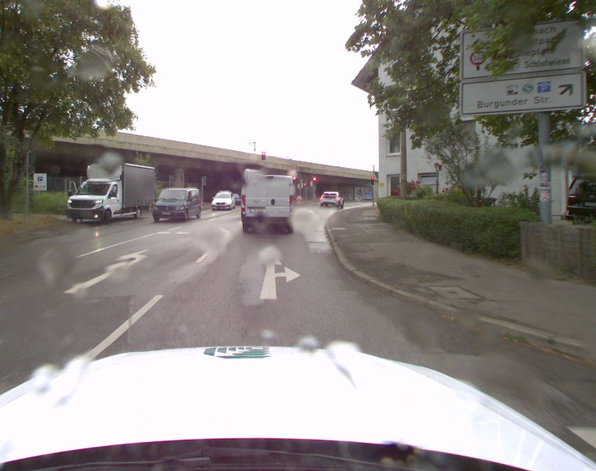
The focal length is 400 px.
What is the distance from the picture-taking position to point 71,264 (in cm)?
857

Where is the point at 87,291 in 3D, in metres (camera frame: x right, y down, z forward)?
(-3.52, 0.93, 6.26)

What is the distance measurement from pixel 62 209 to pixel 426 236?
22899 mm

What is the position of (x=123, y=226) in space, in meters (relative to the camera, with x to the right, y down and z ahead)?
(-8.31, -0.37, 17.82)

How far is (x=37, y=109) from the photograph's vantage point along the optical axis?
56.4 feet

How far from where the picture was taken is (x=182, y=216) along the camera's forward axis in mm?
21202

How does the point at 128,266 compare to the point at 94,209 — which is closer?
the point at 128,266

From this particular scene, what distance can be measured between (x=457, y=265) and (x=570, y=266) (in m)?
1.82

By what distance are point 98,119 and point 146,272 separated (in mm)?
16422

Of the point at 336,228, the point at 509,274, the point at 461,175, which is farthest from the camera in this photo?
the point at 336,228

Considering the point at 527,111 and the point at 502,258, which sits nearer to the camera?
the point at 527,111

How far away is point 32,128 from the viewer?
1702 centimetres

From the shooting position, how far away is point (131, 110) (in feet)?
63.1

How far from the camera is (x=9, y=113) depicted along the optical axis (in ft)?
53.4

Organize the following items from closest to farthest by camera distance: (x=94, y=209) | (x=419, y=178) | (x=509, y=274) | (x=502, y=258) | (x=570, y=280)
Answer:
(x=570, y=280)
(x=509, y=274)
(x=502, y=258)
(x=94, y=209)
(x=419, y=178)

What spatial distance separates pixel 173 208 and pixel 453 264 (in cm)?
1586

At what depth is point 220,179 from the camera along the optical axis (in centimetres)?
7428

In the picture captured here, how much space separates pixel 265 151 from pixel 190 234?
3552 centimetres

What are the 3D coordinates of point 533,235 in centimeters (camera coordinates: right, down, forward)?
(421, -5, 830)

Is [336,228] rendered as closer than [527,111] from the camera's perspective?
No

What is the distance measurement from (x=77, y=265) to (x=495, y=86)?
9.57 m

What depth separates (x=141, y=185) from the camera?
76.6ft

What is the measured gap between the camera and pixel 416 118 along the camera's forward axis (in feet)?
37.7
